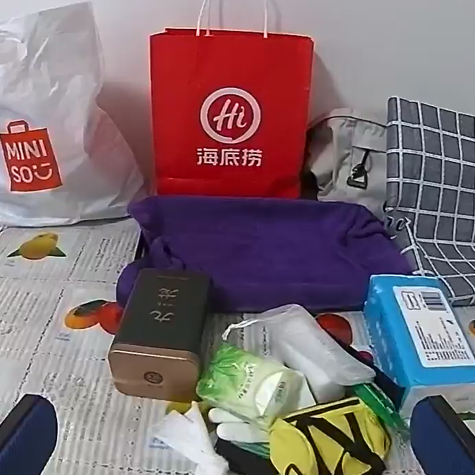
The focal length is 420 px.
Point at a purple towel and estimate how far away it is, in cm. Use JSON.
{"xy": [261, 248], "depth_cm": 58.6}
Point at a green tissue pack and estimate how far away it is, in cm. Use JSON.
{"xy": [251, 385], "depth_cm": 35.1}
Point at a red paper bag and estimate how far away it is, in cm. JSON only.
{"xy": [231, 117], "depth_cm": 58.0}
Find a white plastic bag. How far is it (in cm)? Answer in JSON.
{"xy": [35, 124], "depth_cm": 47.7}
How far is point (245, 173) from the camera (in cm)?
63.4
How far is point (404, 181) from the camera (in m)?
0.567
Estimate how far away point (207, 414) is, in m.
0.376
